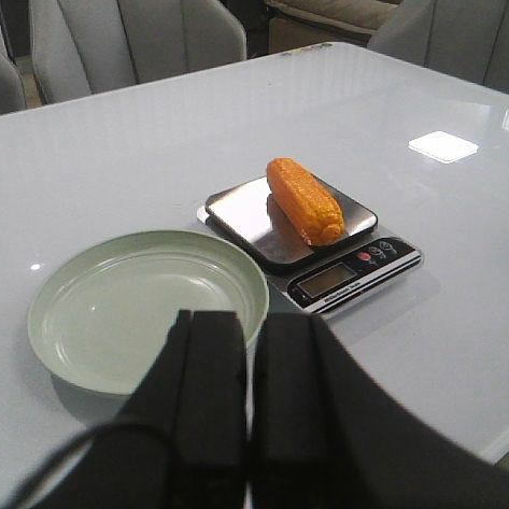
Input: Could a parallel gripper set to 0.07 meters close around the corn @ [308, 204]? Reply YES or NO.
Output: YES
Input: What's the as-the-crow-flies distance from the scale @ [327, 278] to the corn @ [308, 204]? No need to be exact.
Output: 0.07 meters
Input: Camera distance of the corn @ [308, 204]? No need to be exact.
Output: 0.48 meters
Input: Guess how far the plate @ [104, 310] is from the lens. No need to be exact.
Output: 0.46 meters
